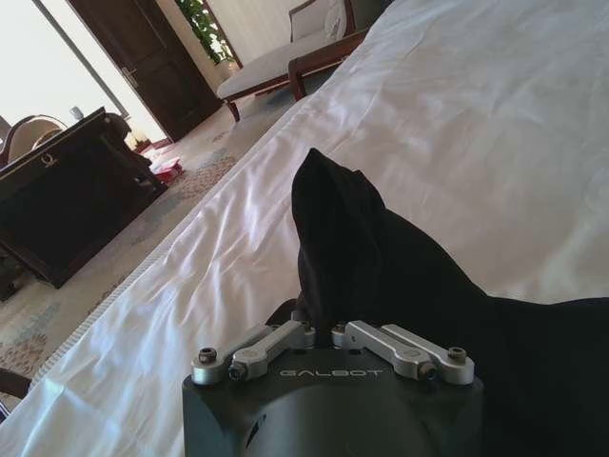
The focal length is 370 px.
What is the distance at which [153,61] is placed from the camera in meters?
4.426

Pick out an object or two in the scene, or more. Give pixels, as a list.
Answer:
- black fabric [381, 276]

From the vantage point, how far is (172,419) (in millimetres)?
335

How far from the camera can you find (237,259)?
0.484 metres

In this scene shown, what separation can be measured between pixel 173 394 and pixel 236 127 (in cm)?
368.7

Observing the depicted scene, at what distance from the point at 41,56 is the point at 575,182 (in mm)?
5549

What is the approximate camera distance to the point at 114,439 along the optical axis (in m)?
0.351

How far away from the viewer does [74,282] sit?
2681mm

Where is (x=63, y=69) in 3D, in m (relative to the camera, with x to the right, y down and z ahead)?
(-2.873, -1.975, 4.479)

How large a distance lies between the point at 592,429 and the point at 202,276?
419 millimetres

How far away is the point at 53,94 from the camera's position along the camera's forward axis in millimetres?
4424

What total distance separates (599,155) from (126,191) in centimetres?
349.4

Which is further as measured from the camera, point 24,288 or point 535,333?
point 24,288

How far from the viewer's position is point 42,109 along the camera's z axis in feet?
14.307

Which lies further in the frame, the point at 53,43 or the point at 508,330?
the point at 53,43

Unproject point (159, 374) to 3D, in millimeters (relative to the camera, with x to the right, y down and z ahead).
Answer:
(-147, 149, 387)

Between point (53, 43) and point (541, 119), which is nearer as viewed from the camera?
point (541, 119)

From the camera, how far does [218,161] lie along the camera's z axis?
3.221 meters
